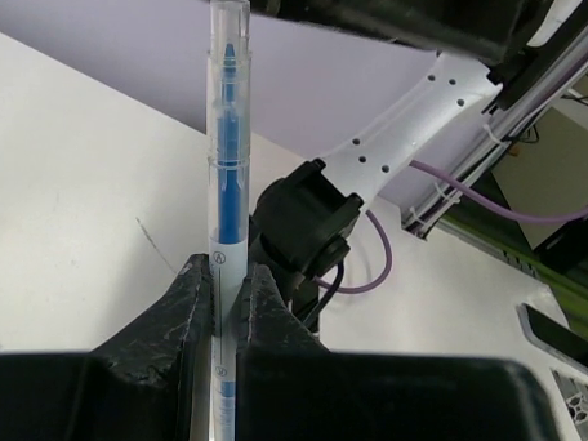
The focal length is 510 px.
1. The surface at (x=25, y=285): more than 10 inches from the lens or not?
yes
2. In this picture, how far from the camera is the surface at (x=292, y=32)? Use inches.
25.6 inches
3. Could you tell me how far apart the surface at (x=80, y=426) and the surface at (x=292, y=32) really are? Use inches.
26.2 inches
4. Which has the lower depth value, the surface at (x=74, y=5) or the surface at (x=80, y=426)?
the surface at (x=80, y=426)
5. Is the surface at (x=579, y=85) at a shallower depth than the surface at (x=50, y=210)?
no
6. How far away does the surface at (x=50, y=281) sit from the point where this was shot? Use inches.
16.1 inches
